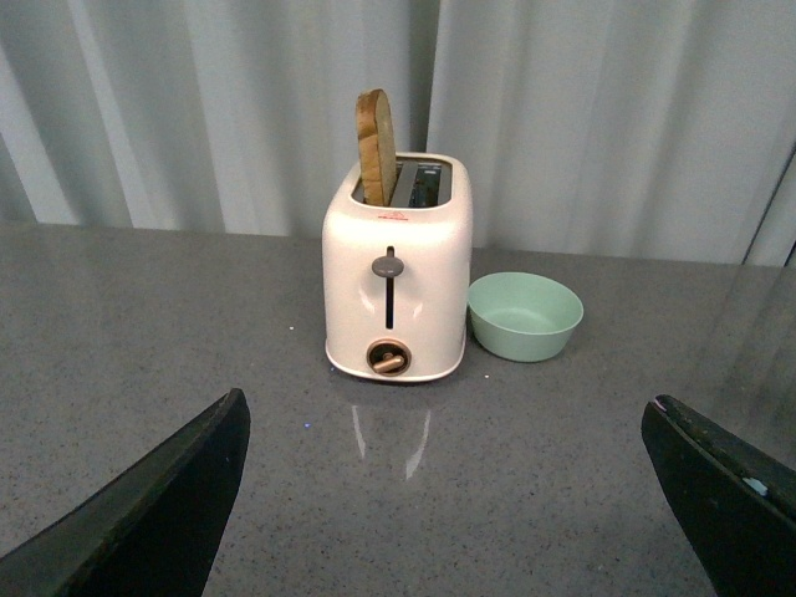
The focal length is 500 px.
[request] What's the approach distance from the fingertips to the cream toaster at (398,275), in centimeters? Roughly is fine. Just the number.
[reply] 26
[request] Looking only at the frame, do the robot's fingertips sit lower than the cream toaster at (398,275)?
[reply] yes
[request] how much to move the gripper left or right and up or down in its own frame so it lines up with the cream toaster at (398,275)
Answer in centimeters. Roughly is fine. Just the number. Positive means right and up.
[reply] -1, -10
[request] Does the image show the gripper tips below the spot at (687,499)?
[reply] no
